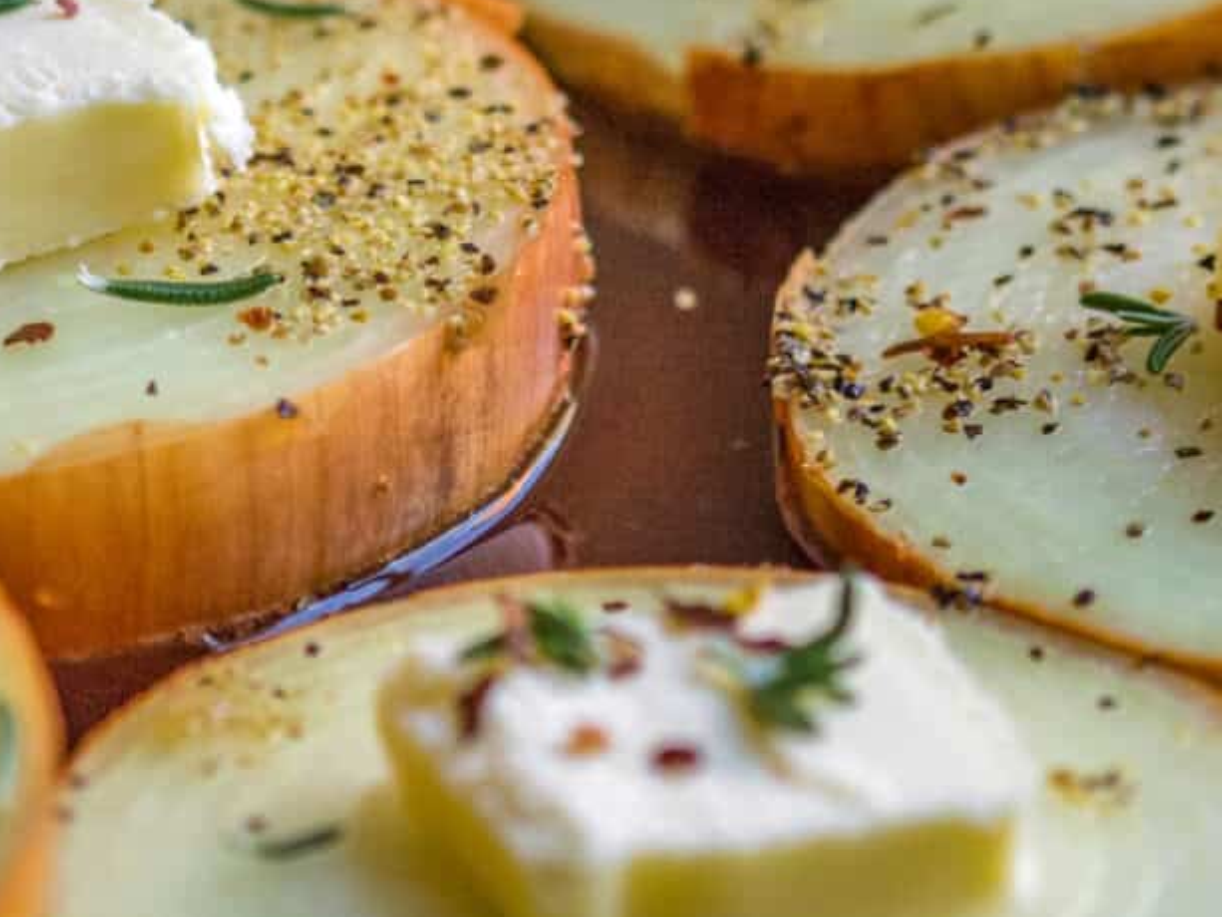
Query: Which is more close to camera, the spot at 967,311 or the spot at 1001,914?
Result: The nearer one is the spot at 1001,914.
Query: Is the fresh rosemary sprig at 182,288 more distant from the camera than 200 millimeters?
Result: yes
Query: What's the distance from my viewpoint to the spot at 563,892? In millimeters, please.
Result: About 299 millimeters from the camera.
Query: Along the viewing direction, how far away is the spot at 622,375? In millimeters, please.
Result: Depth: 373 millimeters.
